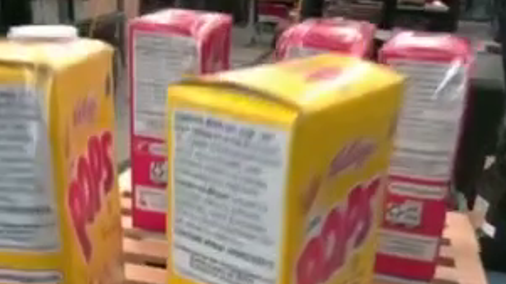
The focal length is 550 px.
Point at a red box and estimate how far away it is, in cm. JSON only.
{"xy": [429, 57], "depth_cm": 24.4}
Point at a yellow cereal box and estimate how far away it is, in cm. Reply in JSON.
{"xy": [279, 133], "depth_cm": 13.1}
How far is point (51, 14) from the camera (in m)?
4.196
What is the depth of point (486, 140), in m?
0.692
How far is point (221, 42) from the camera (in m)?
0.298
